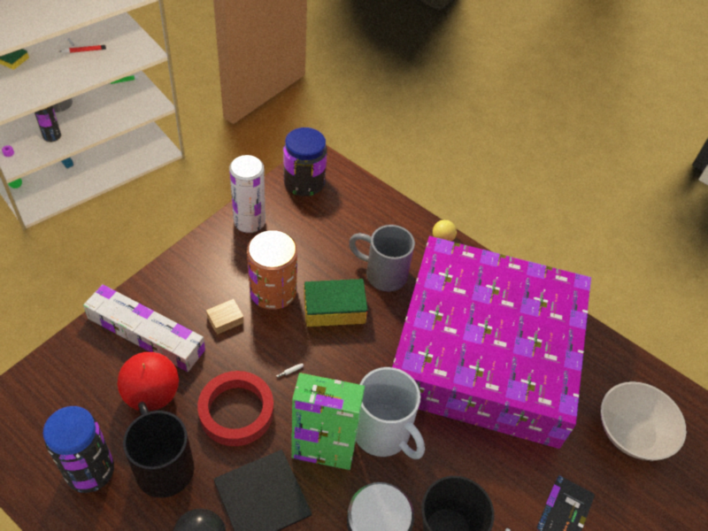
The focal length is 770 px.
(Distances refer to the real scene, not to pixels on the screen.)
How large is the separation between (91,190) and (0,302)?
0.460m

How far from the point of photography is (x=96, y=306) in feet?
3.729

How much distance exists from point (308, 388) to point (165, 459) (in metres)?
0.253

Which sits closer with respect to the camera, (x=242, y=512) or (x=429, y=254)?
(x=242, y=512)

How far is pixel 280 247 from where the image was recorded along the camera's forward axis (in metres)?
1.135

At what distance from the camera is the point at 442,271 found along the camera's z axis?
117.0cm

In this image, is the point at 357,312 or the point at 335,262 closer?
the point at 357,312

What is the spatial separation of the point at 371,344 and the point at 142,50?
146.3 cm

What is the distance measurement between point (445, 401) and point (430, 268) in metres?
0.209

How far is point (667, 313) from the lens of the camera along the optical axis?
2.321m

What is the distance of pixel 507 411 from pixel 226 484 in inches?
15.36

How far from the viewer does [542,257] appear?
2.421 m

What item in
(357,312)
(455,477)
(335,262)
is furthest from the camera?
(335,262)

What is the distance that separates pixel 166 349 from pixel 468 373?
1.405 ft

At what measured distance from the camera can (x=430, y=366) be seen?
106.7 centimetres

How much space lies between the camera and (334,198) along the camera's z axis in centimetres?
135.0

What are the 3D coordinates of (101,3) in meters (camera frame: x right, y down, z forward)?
(-0.672, -0.698, 2.052)

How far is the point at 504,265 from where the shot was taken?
1.186 metres

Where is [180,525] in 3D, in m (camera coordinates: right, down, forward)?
(-0.210, 0.313, 0.931)

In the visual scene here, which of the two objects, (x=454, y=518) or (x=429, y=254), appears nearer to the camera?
(x=454, y=518)

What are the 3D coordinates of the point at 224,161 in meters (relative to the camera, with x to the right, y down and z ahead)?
(-0.433, -0.347, 2.575)

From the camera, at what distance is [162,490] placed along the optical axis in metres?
0.989

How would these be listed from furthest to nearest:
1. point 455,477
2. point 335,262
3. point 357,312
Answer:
point 335,262 > point 357,312 > point 455,477
